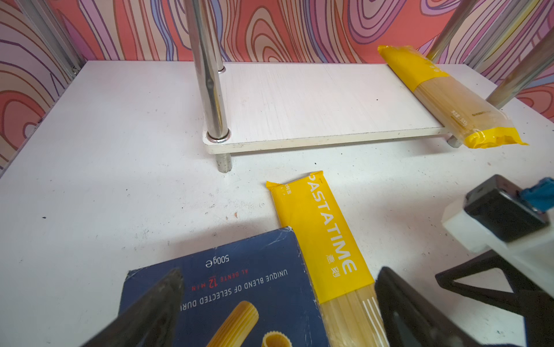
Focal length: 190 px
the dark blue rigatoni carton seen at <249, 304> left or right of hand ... left
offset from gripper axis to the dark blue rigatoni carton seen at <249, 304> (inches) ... left by 0.9, then down by 2.5
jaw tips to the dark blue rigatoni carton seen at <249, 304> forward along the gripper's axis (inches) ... 1.1
